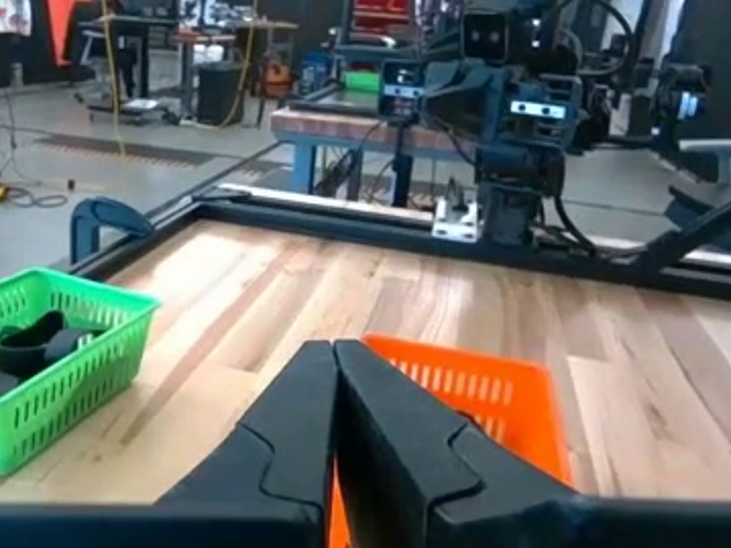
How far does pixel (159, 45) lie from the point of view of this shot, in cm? 505.6cm.
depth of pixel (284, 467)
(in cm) About 6.4cm.
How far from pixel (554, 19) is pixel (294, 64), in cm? Roughly 475.2cm.
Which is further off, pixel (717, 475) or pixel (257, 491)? Pixel (717, 475) is the farther one.
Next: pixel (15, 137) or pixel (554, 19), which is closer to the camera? Pixel (554, 19) is the nearer one.
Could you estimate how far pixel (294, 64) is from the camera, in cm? Estimated at 509.0cm.
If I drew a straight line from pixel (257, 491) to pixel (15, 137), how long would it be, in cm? About 543.0cm.
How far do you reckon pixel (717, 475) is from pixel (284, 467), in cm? ~44.2cm
